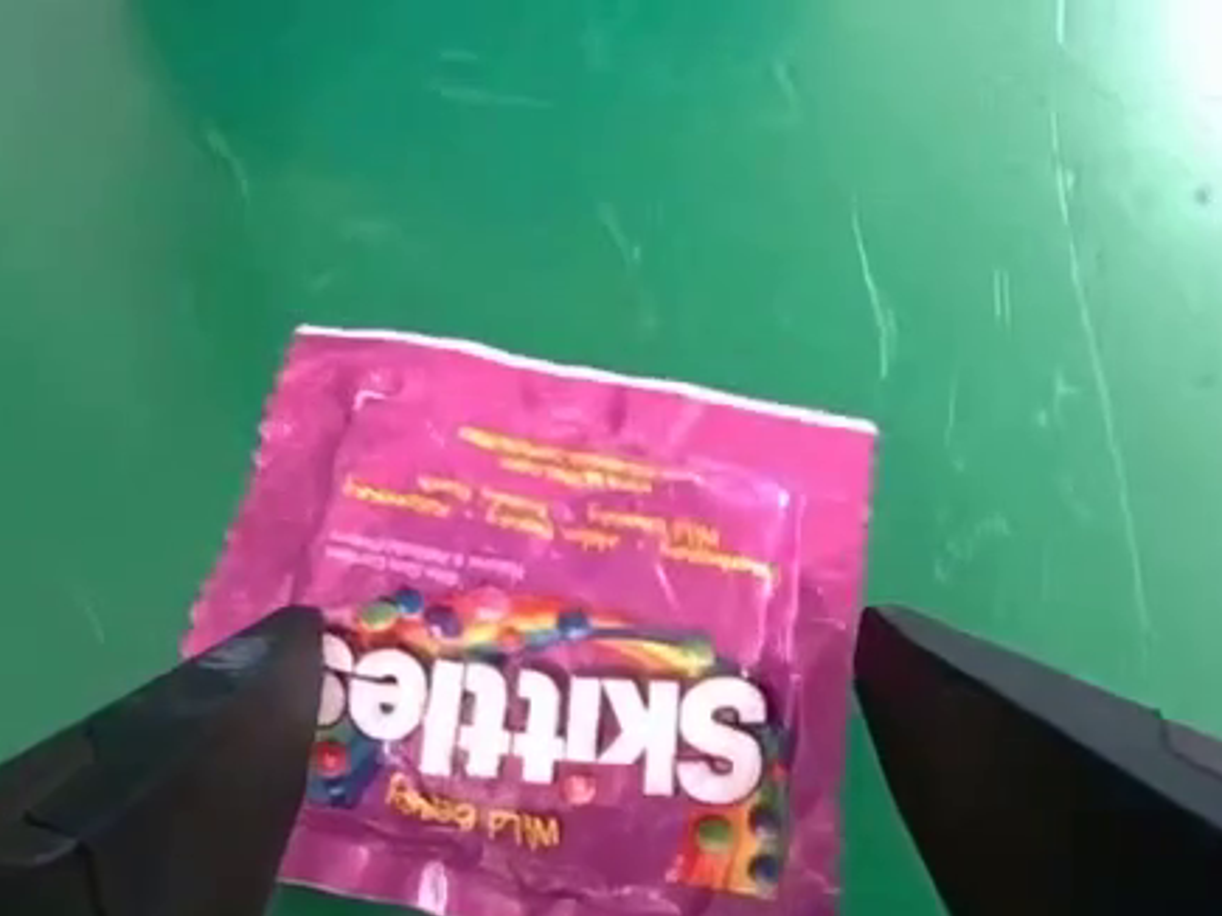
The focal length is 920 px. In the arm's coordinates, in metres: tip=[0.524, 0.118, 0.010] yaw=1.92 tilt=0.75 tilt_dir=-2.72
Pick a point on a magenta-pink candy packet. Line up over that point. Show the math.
Magenta-pink candy packet: at (574, 661)
Spot straight below the gripper: (612, 657)
Gap right in the picture ≈ -0.005 m
Gap up in the picture ≈ -0.001 m
Picture right, in the arm's axes = (cos(yaw), sin(yaw)) = (cos(1.92), sin(1.92)) = (-0.342, 0.940)
Picture up, in the arm's axes = (-sin(yaw), cos(yaw)) = (-0.940, -0.342)
Move = gap right · picture right + gap up · picture up = -0.005 · (-0.342, 0.940) + (-0.001) · (-0.940, -0.342) = (0.003, -0.004) m
Target = tip + move = (0.524, 0.118) + (0.003, -0.004) = (0.527, 0.114) m
Length of the move = √(0.003² + (-0.004)²) = 0.005 m
Already lined up (within 0.02 m)? 0.005 < 0.02, so yes
